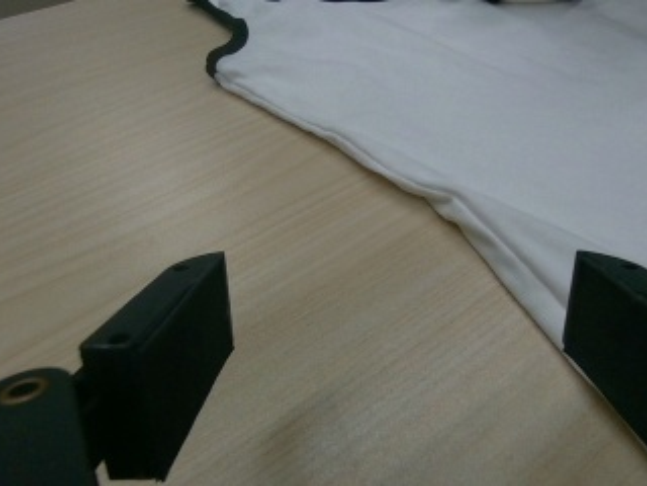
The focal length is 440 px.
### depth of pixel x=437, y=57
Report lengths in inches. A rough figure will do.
10 inches

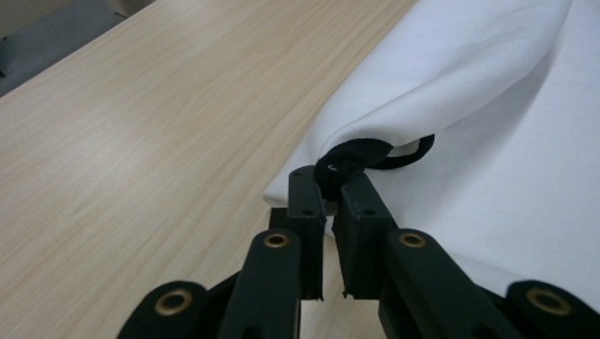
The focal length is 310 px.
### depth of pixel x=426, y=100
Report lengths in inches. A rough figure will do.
5 inches

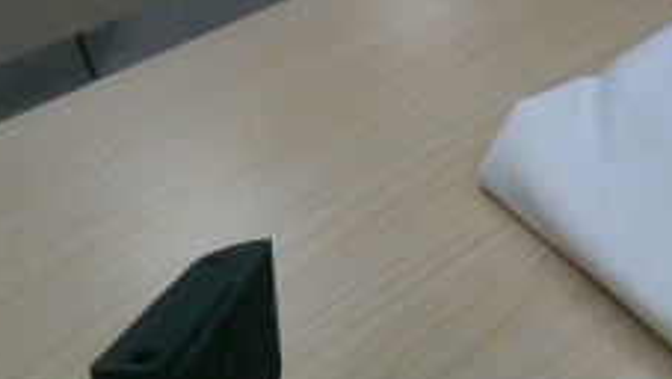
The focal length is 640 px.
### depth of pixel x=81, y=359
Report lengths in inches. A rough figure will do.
11 inches

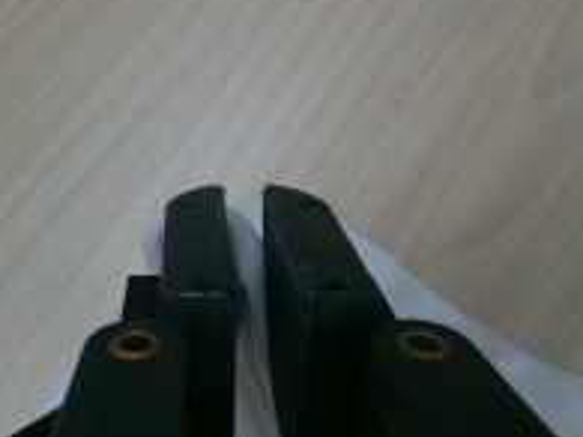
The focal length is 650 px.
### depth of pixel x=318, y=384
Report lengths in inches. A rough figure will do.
3 inches

